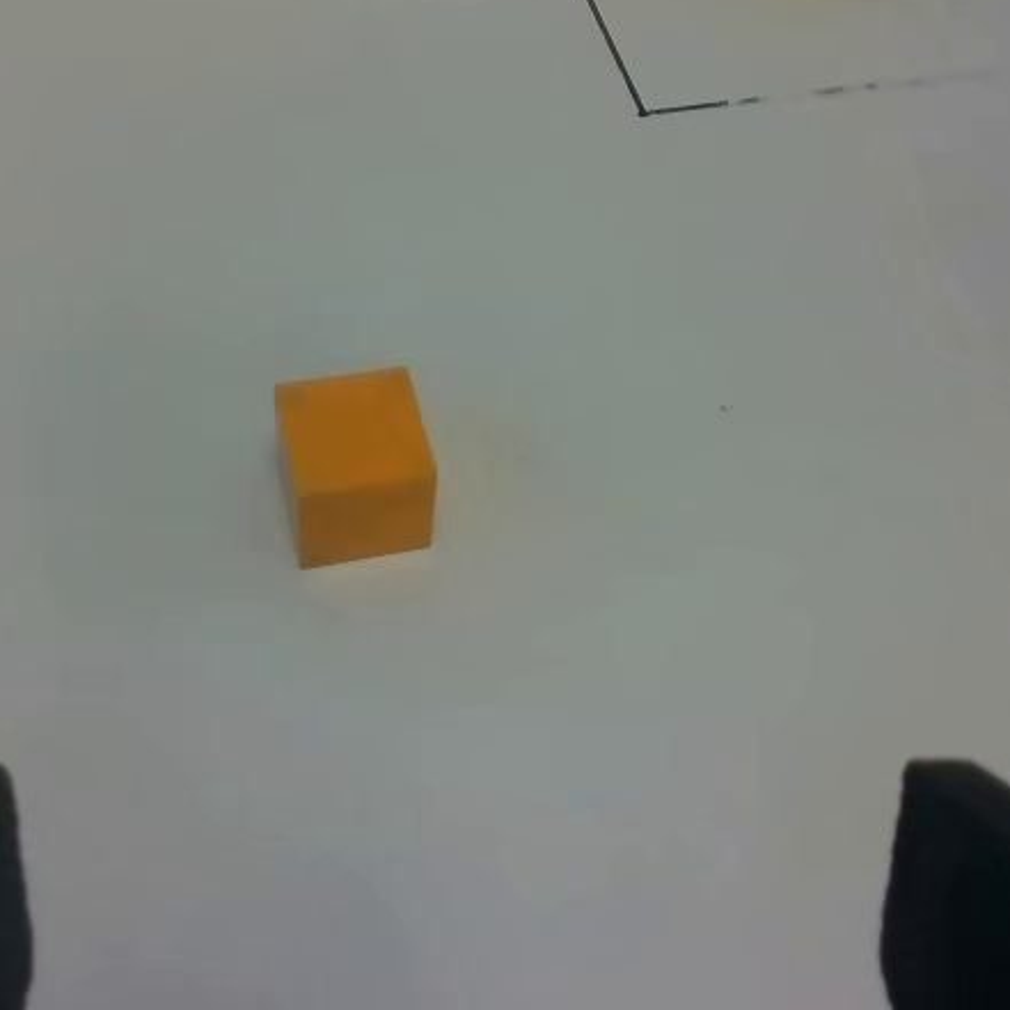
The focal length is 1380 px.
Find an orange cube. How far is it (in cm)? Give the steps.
Pixel: (353, 436)
Edges: (346, 377), (373, 556)
Span in pixels = sqrt((373 - 346)^2 + (556 - 377)^2) = 181 px
True span: about 5.3 cm
Distance from the camera = focal length * true span / span in pixels = 1380 * 5.3 / 181 = 40.4 cm
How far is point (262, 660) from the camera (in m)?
0.387
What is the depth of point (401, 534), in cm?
40.3
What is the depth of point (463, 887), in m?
0.350
